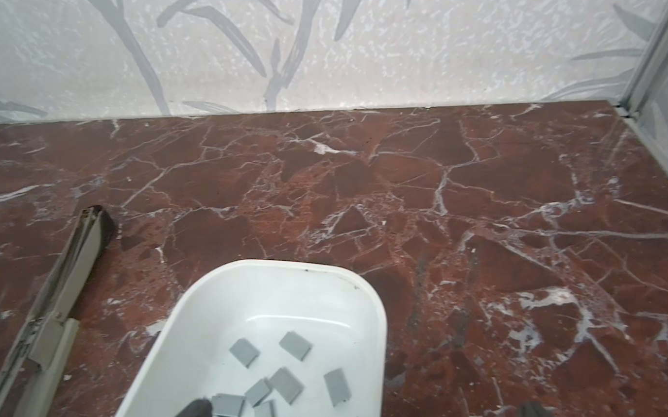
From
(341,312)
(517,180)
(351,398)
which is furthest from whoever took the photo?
(517,180)

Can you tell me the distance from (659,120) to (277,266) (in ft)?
1.983

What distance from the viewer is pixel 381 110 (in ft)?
1.781

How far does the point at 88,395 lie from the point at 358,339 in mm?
239

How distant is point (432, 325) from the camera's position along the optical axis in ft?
0.940

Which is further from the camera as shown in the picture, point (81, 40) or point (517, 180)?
point (81, 40)

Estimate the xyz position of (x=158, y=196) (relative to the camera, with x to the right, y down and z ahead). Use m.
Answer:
(-0.235, -0.014, 0.467)

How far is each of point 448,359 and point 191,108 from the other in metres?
0.600

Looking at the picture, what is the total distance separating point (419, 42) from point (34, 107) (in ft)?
2.385

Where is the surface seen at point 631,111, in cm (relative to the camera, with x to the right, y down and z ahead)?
(47.4, -14.4, 49.3)

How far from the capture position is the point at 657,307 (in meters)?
0.267

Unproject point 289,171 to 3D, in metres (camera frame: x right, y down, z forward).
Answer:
(-0.060, -0.047, 0.467)

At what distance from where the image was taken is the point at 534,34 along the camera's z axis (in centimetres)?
48.4

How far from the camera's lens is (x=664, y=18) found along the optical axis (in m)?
0.436

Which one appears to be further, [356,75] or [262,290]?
[356,75]

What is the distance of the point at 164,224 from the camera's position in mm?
429

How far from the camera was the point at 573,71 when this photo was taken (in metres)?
0.507

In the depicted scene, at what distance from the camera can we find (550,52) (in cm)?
49.6

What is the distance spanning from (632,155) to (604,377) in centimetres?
30.4

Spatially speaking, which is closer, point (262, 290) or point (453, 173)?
point (262, 290)

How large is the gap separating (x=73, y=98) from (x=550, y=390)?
844 mm

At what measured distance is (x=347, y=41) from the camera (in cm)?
53.1

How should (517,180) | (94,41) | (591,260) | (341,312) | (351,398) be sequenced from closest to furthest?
(351,398), (341,312), (591,260), (517,180), (94,41)
